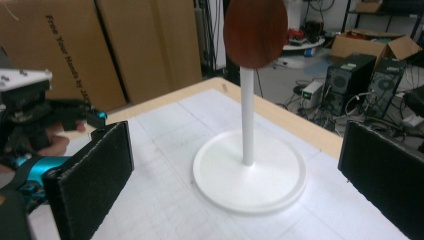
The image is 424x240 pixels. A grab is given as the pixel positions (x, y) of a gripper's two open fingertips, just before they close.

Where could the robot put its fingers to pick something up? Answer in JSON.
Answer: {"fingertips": [[233, 87], [260, 86]]}

